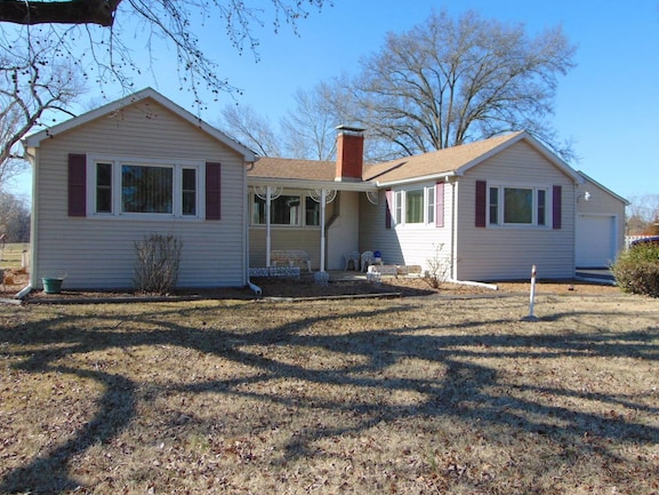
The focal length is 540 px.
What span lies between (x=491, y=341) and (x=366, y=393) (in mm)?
2548

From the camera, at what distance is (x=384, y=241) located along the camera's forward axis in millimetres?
16596

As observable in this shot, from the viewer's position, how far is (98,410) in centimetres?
454

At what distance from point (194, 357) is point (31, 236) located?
252 inches

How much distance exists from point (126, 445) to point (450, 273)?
11033mm

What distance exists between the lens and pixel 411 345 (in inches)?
260

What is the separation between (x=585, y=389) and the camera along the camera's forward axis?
5244 mm

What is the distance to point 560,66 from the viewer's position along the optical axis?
1282 inches

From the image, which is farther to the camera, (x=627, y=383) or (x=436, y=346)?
(x=436, y=346)

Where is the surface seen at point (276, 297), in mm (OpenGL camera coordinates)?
(-1004, -959, -10379)

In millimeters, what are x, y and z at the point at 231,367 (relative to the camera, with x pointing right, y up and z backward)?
(-1025, -1251, -5662)

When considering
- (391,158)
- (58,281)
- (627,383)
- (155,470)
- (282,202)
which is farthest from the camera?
(391,158)

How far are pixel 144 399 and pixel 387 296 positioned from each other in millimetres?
6669

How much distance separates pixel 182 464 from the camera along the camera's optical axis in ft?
12.2

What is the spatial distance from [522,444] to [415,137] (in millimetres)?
31611

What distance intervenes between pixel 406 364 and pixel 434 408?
3.88 feet

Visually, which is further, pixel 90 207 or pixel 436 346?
pixel 90 207

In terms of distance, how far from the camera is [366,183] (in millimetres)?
16826

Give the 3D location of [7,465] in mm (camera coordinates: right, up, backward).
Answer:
(-2205, -1493, -3685)

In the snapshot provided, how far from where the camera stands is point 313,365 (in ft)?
19.0

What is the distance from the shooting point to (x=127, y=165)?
11.1m

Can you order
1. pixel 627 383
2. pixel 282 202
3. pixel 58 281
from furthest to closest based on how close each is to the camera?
pixel 282 202 → pixel 58 281 → pixel 627 383

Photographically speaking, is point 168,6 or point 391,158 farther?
point 391,158
